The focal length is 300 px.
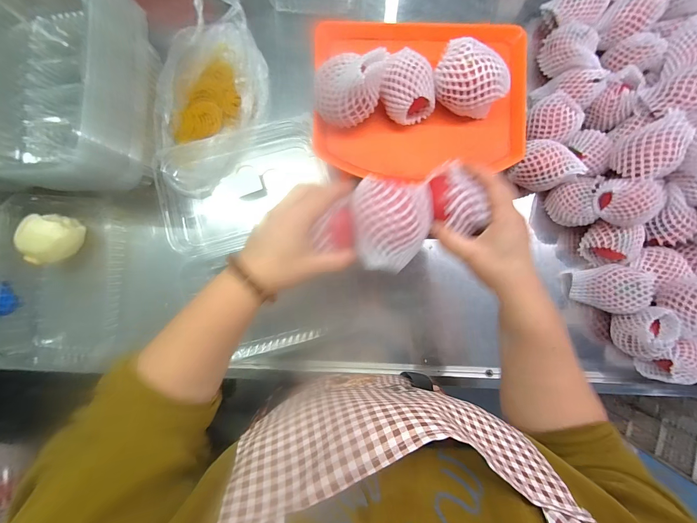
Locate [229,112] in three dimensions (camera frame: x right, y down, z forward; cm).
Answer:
(-20.6, -25.6, 52.4)

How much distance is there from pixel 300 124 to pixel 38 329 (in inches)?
22.66

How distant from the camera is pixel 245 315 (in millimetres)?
292

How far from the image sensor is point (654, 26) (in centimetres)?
49.1

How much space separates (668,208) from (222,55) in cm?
76.1

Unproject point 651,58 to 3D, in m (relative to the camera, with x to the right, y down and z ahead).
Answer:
(0.462, -0.310, 0.464)

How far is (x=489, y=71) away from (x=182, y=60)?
47.6 centimetres

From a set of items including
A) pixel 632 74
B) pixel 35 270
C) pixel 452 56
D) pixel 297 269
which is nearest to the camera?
pixel 297 269

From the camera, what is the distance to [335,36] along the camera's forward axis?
1.376ft

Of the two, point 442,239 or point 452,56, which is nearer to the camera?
point 442,239

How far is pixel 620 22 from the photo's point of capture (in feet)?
1.58

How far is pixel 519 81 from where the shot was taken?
41.2cm

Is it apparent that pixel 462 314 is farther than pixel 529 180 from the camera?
Yes

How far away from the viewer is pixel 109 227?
0.47 metres

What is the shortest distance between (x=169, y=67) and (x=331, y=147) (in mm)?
328

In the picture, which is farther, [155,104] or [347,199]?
[155,104]

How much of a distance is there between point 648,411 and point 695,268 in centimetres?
64.1

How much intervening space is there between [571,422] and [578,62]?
20.18 inches

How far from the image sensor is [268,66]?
1.753 ft

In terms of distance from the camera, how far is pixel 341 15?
0.54 meters

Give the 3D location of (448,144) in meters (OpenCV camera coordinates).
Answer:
(0.140, -0.163, 0.423)

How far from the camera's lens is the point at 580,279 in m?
0.51

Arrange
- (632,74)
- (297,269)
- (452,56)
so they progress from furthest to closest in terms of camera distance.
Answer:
1. (632,74)
2. (452,56)
3. (297,269)
